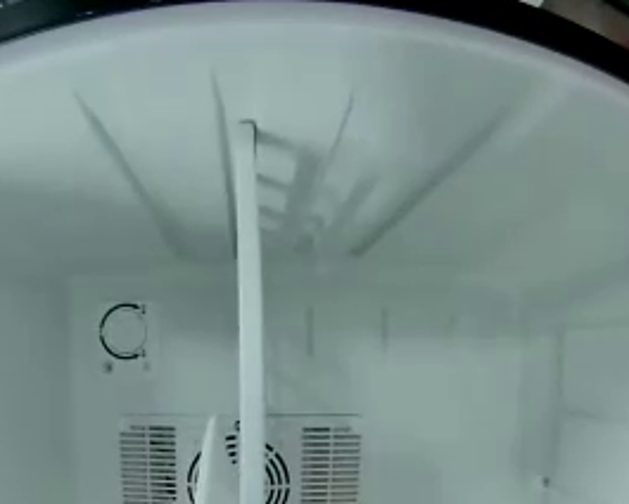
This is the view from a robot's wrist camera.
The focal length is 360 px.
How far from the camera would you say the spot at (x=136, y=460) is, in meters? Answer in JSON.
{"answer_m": 0.245}
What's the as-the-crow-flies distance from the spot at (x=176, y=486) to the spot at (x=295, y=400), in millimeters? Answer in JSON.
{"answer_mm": 130}
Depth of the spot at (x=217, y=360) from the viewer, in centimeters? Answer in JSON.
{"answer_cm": 28.6}
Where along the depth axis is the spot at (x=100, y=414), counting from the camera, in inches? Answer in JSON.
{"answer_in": 9.8}
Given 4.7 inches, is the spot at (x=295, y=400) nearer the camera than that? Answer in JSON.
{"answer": false}
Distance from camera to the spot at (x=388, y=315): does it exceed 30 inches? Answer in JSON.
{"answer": false}
